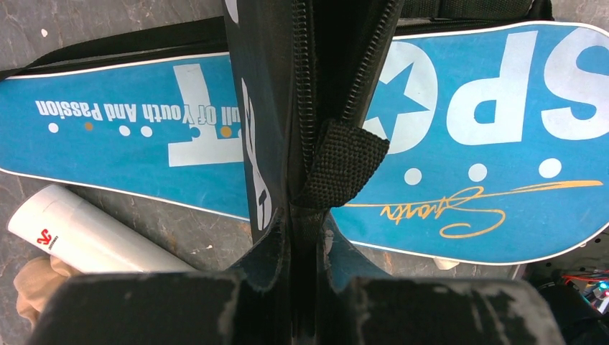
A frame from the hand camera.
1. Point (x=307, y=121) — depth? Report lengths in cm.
~9.4 centimeters.
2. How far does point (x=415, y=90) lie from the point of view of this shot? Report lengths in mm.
~291 millimeters.
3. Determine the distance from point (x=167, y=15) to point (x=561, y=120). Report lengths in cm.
~39.7 centimeters.
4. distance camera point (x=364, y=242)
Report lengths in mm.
~335 millimeters.
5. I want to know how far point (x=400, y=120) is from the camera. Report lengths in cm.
~30.1 centimeters.
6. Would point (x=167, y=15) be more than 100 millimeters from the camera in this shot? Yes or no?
Yes.
